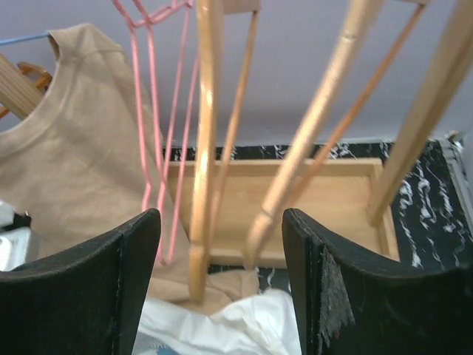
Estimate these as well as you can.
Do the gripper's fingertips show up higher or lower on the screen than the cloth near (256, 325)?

In the picture, the gripper's fingertips appear higher than the cloth near (256, 325).

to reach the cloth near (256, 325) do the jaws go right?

yep

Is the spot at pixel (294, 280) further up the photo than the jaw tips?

Nope.

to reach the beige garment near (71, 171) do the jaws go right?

nope

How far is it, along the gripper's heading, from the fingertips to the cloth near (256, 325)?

Estimated 1.7 in.

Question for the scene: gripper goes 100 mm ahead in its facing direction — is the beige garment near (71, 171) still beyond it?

yep

